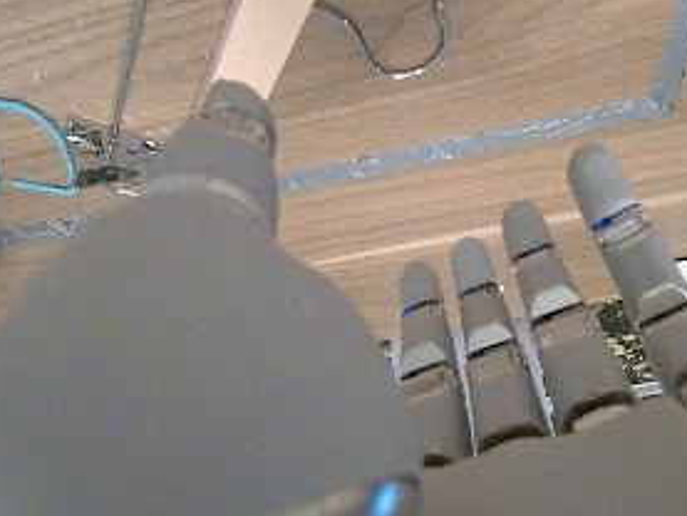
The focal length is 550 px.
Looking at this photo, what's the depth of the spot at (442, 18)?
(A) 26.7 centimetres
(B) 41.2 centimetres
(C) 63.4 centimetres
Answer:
(A)
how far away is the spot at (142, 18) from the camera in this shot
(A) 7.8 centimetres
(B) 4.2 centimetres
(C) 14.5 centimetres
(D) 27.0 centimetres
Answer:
(D)
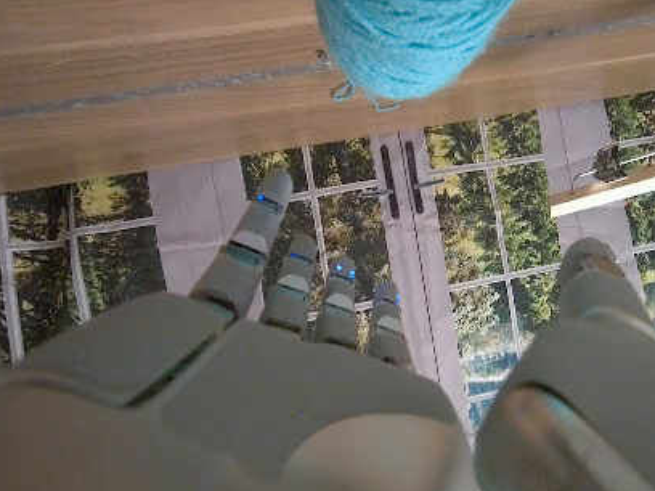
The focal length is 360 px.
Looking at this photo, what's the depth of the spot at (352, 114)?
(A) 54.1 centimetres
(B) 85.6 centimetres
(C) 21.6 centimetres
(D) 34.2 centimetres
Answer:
(A)
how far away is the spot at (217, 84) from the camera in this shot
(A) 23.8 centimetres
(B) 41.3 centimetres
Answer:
(B)
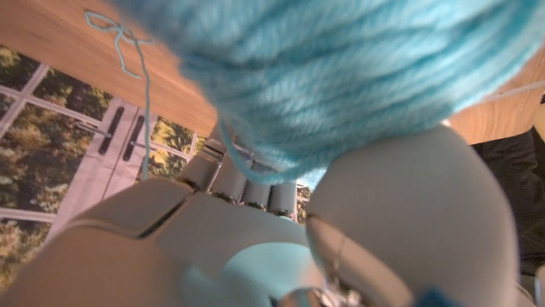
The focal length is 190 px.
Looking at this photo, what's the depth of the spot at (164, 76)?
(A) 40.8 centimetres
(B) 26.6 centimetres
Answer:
(A)
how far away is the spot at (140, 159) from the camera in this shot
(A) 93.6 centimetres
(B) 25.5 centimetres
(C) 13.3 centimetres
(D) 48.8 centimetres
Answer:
(D)
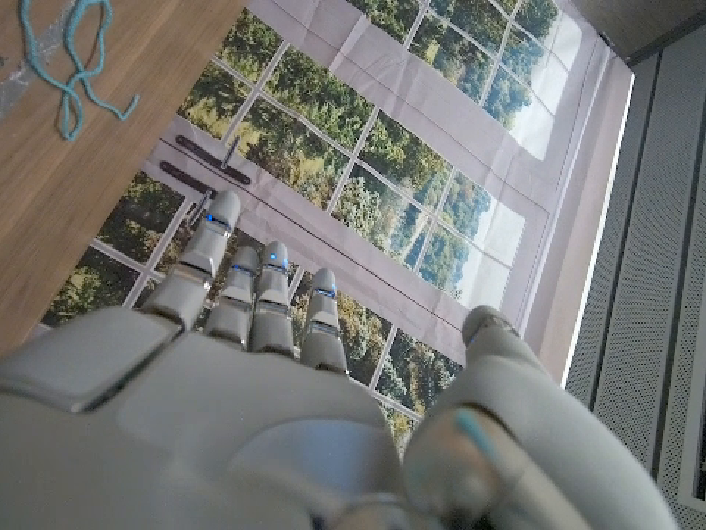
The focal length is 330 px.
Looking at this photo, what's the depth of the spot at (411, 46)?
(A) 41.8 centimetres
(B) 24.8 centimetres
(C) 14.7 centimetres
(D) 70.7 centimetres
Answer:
(D)
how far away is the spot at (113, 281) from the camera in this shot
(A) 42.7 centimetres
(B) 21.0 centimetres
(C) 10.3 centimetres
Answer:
(A)
